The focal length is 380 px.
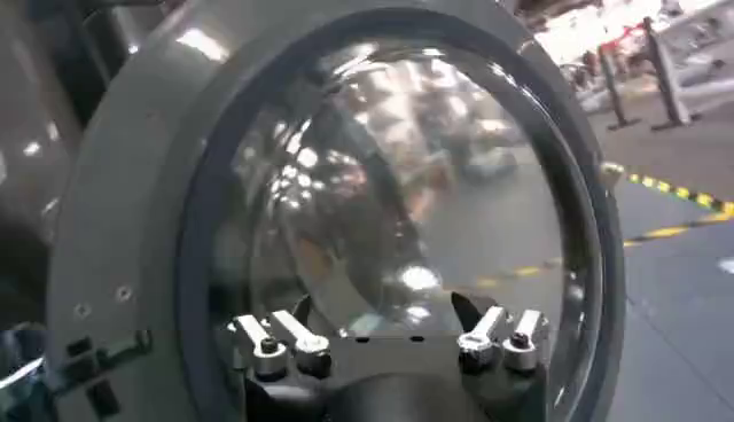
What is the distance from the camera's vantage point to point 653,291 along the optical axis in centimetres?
111.6

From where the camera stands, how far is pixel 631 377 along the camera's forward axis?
0.83 metres

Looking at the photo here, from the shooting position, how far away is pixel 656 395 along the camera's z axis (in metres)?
0.77

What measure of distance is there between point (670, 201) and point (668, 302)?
105.5cm

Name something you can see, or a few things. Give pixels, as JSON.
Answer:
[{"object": "dryer door", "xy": [127, 229]}]

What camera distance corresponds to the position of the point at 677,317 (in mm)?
968

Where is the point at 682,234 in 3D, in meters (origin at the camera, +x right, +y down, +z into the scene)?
(1.180, 0.070, 1.407)

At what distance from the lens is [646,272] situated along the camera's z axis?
4.060 ft

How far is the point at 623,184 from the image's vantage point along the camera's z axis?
2496mm

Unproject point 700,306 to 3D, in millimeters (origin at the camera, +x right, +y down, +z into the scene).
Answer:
(860, 235, 974)

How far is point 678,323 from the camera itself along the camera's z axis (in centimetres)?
94.2

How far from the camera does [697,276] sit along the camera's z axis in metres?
1.11
